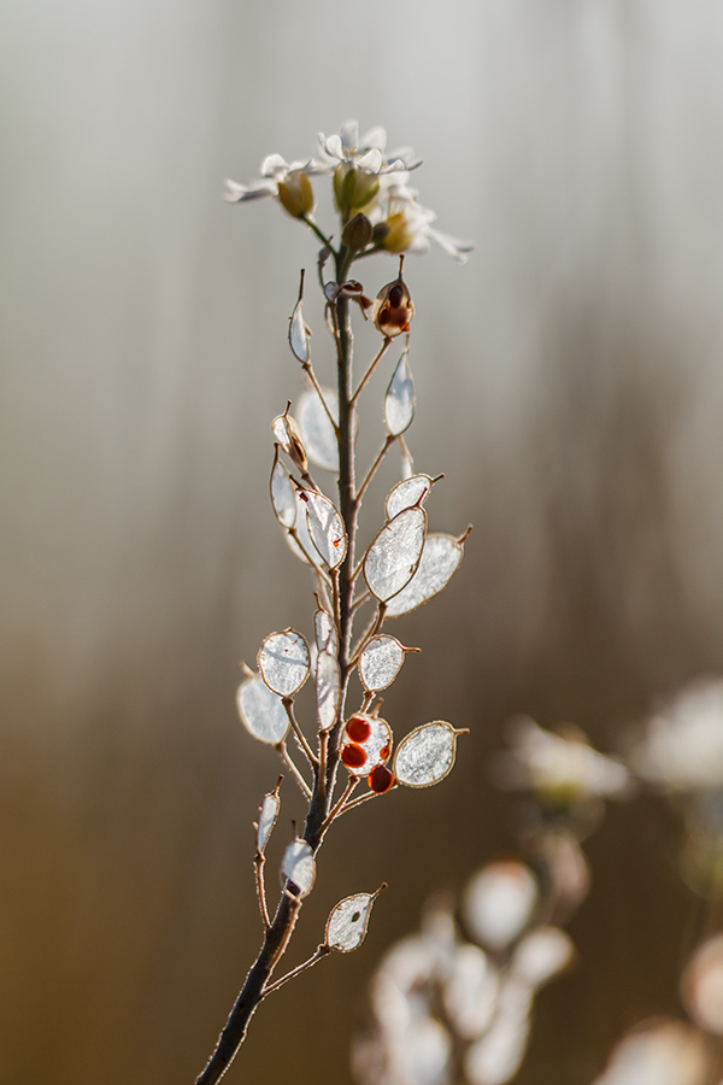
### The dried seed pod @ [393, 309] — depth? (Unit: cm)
6.2 cm

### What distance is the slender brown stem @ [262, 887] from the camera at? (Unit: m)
0.059 m

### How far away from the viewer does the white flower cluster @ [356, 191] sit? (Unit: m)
0.067 m

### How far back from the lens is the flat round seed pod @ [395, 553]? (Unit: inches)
2.3 in

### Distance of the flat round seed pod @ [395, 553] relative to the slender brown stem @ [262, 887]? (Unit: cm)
2.4 cm

